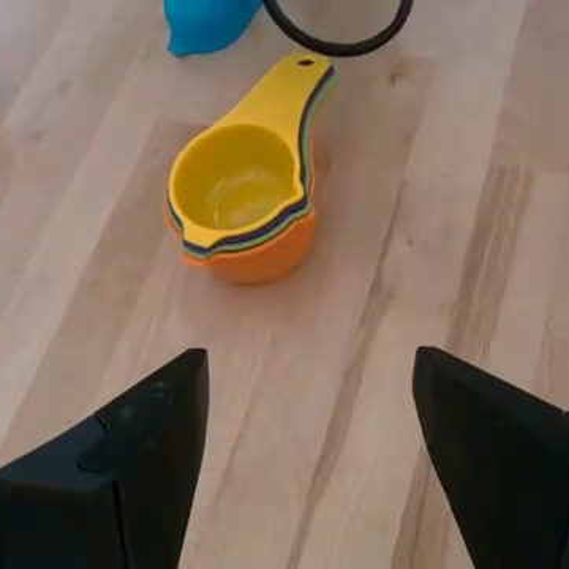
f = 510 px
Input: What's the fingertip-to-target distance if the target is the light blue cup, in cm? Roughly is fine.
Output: 35
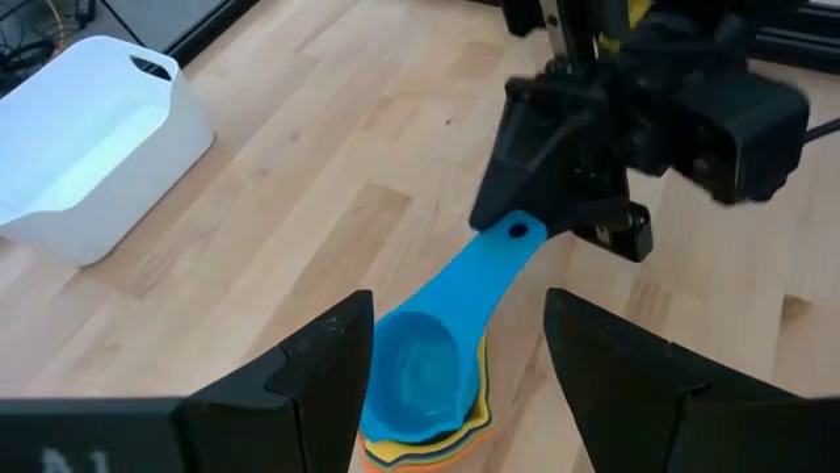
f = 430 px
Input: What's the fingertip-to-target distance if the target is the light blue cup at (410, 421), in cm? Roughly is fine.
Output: 12
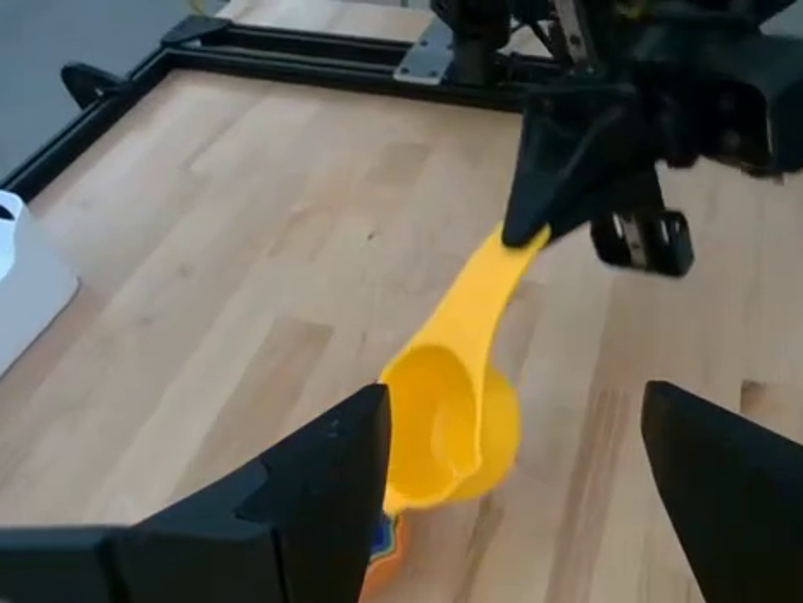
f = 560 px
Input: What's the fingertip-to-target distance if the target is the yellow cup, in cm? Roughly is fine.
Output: 14
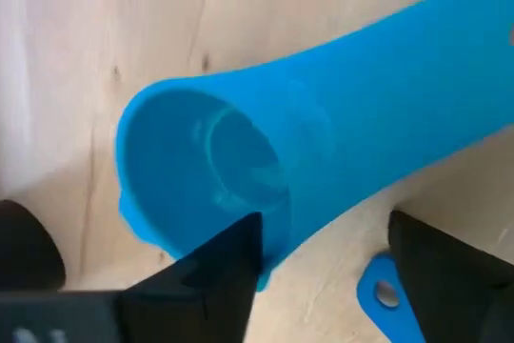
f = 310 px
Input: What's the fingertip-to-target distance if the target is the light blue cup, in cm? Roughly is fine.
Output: 5
